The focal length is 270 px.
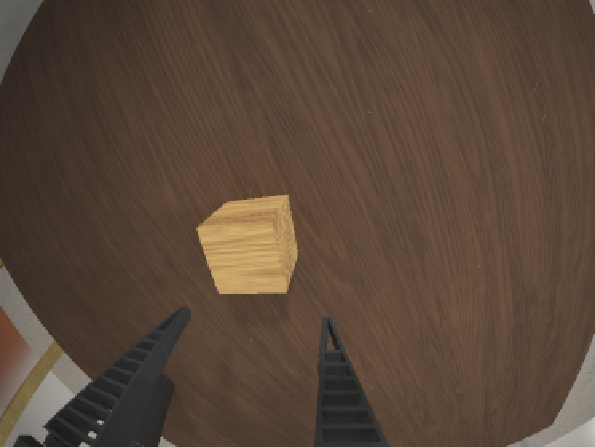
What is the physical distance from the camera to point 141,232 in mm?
182

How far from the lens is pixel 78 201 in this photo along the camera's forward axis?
7.20 inches

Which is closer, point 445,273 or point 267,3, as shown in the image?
point 267,3

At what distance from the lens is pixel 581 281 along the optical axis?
13.6 cm

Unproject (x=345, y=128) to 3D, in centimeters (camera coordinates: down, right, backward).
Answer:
(-5.0, 2.4, -13.4)

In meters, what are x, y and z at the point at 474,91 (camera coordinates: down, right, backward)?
(-0.074, 0.091, -0.111)

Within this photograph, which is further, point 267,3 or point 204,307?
point 204,307

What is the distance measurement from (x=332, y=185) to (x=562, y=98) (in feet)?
0.53

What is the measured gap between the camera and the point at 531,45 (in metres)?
0.09

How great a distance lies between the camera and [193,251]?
18.0 centimetres

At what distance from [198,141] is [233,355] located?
17.9 centimetres

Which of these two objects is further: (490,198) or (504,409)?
(504,409)

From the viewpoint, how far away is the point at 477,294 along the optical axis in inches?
6.23

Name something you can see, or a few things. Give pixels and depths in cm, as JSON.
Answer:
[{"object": "cup", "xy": [153, 419], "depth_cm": 21.0}, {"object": "block", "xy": [251, 245], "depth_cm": 12.4}]

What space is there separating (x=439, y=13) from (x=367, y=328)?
0.689 ft

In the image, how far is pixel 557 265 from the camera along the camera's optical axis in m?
0.14

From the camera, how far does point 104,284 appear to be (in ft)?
0.71

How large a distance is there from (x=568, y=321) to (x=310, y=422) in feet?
1.02
